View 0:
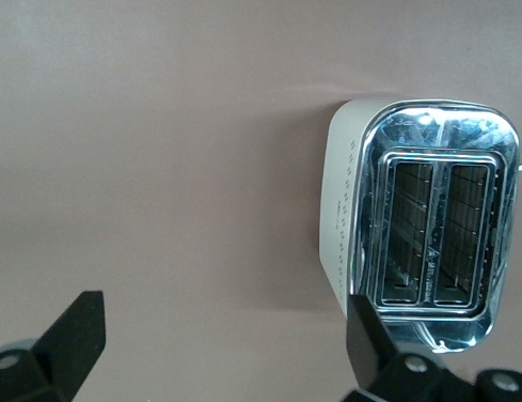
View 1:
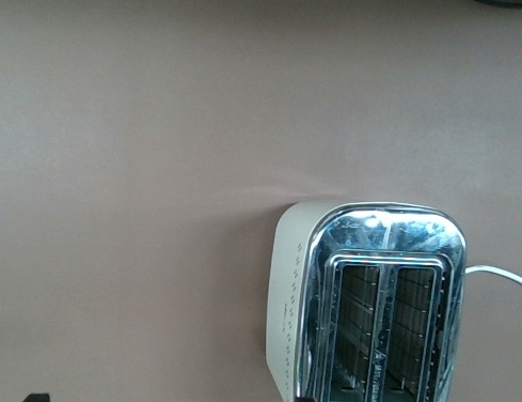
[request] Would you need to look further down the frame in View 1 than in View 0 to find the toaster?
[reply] Yes
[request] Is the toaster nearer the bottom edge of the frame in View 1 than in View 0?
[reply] Yes
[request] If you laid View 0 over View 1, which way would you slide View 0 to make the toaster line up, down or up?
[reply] Down
